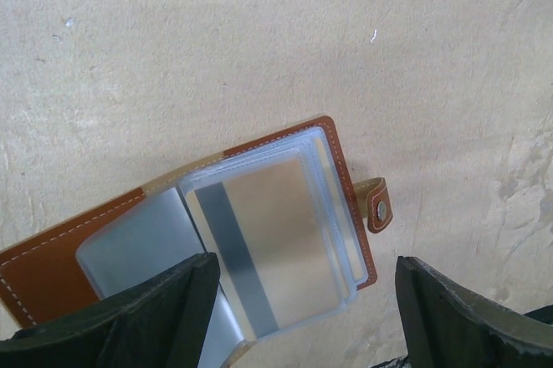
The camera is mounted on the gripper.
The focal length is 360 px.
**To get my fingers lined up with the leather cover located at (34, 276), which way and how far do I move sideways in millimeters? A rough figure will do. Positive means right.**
-85

